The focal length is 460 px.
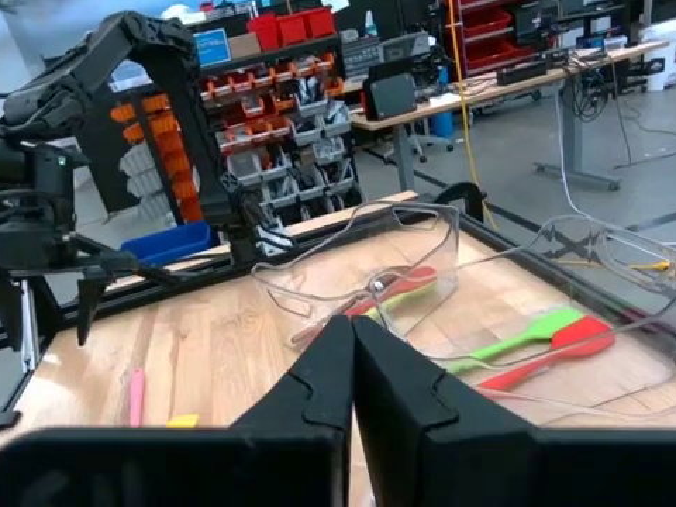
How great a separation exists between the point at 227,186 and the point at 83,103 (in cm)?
28.8

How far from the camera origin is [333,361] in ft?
0.261

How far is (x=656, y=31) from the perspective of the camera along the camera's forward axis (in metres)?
3.965

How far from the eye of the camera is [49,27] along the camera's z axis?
14.712 feet

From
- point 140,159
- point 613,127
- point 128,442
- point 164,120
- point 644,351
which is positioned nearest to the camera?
point 128,442

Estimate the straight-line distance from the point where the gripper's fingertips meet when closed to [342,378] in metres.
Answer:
0.036

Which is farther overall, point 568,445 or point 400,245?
point 400,245

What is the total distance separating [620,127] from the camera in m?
4.115

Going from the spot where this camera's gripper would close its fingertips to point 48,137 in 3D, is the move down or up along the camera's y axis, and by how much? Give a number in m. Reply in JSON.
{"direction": "up", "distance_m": 0.135}

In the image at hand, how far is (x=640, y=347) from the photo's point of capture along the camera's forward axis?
1.553 feet

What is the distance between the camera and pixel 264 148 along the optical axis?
2.518m

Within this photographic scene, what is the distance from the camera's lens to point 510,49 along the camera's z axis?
3.775 m

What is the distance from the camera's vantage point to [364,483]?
0.391 meters

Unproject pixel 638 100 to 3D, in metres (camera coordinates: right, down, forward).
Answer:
(2.952, -1.507, 4.726)

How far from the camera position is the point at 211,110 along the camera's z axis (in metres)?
2.384

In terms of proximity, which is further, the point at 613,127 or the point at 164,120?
the point at 613,127

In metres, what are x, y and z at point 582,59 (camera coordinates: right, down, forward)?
(1.525, -1.215, 2.984)

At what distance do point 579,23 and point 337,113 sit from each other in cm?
192.5

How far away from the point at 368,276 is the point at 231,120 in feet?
6.535

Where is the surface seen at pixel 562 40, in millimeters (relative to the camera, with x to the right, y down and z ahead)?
(1524, -1456, 3235)

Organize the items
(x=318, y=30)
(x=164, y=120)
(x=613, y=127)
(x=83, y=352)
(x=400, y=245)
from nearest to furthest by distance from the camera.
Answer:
(x=83, y=352), (x=400, y=245), (x=318, y=30), (x=164, y=120), (x=613, y=127)

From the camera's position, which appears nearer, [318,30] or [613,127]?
[318,30]

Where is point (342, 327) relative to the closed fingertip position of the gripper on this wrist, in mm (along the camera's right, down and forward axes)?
(-1, -4, -11)

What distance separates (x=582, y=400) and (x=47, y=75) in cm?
64.8

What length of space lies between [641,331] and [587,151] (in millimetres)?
3852

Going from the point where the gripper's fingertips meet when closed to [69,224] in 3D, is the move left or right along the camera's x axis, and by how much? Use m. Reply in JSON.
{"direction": "left", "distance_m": 0.281}

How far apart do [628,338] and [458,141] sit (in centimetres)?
454.9
